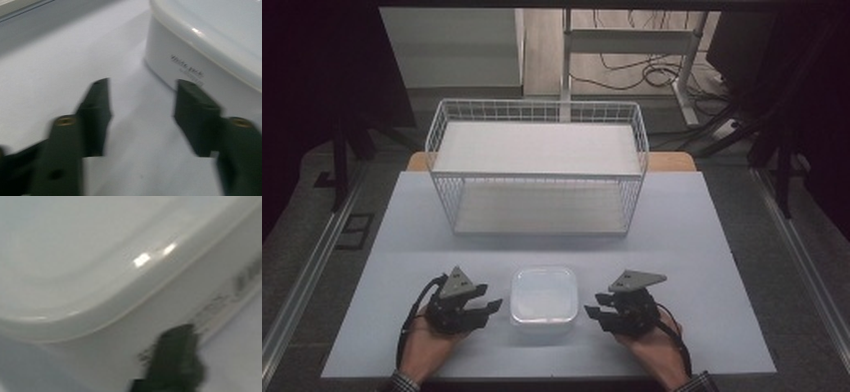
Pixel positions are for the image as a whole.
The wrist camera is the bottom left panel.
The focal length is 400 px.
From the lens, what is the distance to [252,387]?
0.461 feet

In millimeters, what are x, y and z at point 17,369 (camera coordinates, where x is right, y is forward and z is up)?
(-46, 177, -32)

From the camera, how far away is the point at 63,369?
6.67 inches

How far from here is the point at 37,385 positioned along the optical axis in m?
0.169

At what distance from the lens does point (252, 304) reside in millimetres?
160

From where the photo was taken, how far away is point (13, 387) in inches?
6.78

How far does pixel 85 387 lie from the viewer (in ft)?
0.527

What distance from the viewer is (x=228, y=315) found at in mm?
156

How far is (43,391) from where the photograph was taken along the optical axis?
0.167 metres

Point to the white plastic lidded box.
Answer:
(105,216)

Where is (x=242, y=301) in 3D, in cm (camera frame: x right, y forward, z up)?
(4.5, 15.8, -0.3)
